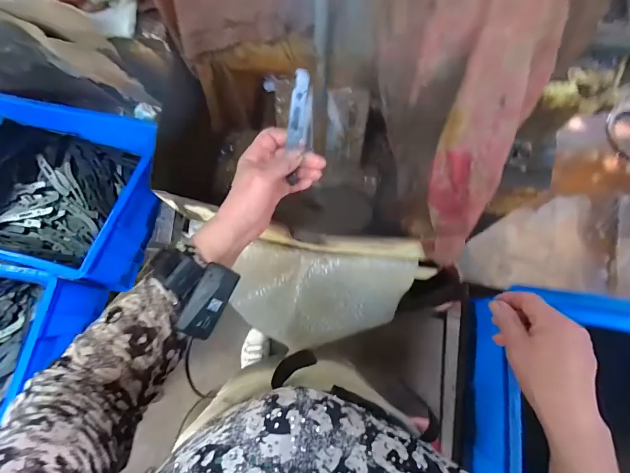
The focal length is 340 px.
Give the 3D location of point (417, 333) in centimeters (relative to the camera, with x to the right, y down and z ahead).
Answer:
(37.2, 35.0, 124.3)

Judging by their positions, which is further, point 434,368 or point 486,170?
point 434,368

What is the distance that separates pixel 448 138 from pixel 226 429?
45.2 cm

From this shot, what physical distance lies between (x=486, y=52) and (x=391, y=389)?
1184 mm

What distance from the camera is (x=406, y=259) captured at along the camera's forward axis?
57.3 centimetres

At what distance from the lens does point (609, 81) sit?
20.73 inches

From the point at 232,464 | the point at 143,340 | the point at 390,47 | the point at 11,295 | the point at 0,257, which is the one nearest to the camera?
the point at 232,464

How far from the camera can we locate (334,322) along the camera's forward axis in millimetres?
629

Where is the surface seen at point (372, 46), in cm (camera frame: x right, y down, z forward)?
(7.6, -25.1, 45.3)

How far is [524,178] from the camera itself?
0.70 metres

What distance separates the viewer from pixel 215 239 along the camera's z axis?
0.36 metres

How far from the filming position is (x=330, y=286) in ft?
1.92

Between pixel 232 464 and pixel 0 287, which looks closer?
pixel 232 464

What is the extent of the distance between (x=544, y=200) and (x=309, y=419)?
1.61 m

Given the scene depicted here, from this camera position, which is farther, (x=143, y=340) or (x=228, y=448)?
(x=143, y=340)

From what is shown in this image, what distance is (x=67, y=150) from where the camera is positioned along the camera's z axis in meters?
0.72

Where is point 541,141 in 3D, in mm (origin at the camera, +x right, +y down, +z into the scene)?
(435, -181, 659)

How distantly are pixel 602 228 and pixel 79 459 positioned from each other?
5.849 ft

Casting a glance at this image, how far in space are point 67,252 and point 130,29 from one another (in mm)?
432

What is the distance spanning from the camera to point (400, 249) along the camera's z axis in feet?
1.86

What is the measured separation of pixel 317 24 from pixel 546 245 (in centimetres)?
137.4

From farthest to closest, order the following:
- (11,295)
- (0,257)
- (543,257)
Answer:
(543,257), (11,295), (0,257)

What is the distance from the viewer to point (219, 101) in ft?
1.94
